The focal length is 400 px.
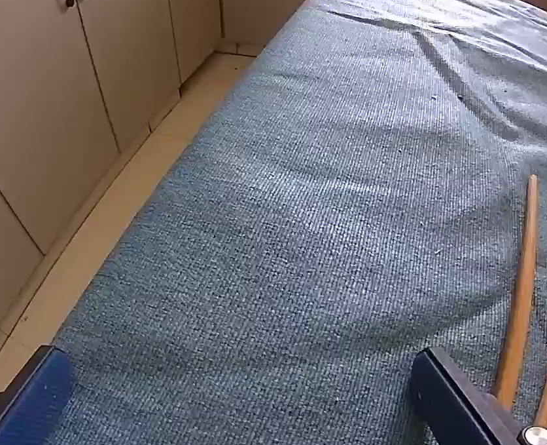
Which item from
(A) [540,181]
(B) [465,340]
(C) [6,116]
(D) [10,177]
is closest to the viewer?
(B) [465,340]

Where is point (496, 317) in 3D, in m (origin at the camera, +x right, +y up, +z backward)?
(0.079, -0.033, -0.124)

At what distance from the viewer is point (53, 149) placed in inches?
33.03

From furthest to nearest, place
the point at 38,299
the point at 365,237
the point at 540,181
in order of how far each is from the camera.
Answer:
1. the point at 38,299
2. the point at 540,181
3. the point at 365,237

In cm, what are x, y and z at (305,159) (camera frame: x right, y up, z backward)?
(1.3, 2.6, -16.4)

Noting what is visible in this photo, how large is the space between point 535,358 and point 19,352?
1.022 m

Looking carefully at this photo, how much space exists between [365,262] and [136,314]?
7.7 cm

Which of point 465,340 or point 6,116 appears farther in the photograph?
point 6,116

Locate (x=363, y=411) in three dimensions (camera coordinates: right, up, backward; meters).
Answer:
(0.026, -0.053, -0.103)

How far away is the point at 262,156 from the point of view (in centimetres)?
16.3

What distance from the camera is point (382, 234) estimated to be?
142 mm

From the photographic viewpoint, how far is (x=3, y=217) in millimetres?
731

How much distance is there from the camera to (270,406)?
0.103 m

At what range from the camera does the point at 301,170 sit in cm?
16.0

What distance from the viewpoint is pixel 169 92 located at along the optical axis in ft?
4.278

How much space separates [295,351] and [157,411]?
0.143ft

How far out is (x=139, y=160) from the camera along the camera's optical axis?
3.955 ft

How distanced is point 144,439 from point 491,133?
206 millimetres

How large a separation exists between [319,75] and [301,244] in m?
0.111

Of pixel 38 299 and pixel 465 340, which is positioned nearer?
pixel 465 340

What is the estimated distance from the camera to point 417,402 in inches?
4.09

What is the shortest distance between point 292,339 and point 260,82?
0.135m

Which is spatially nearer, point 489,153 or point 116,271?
point 116,271
